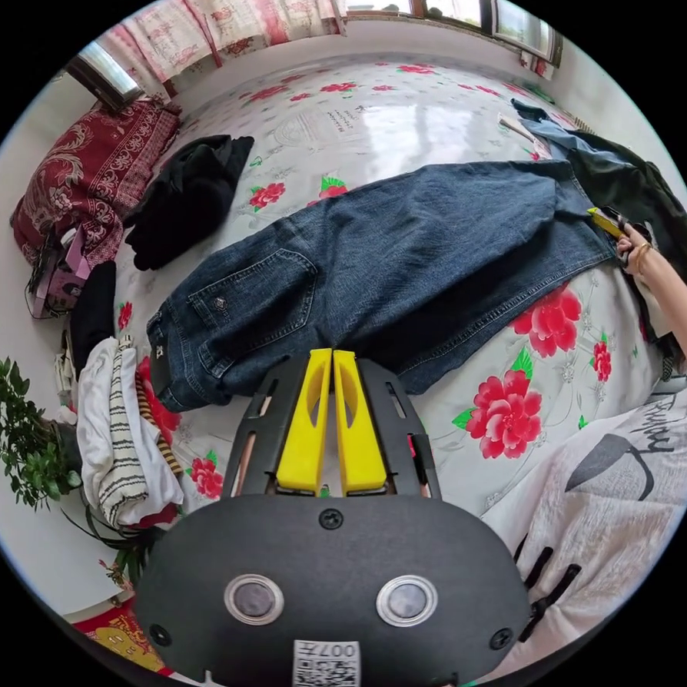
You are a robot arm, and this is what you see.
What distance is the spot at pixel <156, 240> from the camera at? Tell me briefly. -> Approximately 0.350 m.
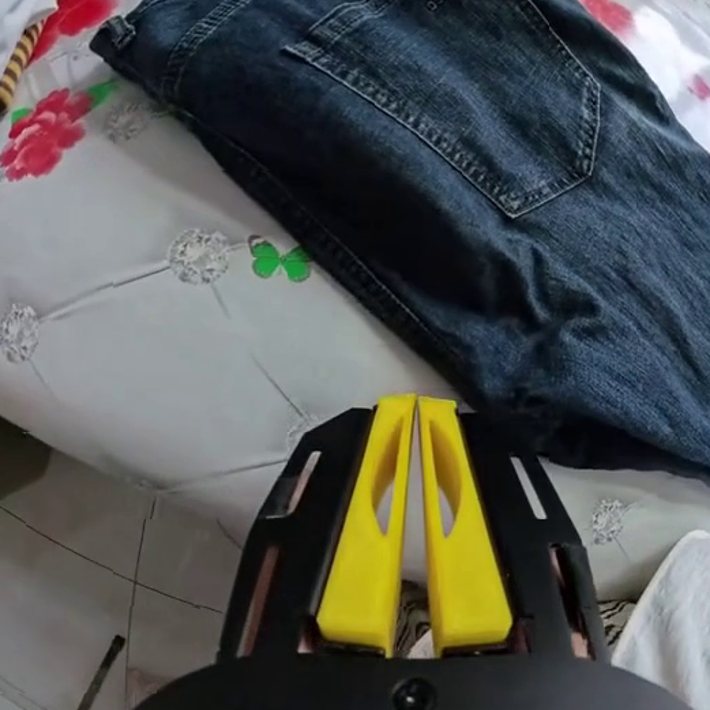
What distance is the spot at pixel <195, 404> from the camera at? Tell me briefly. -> Approximately 0.228 m.
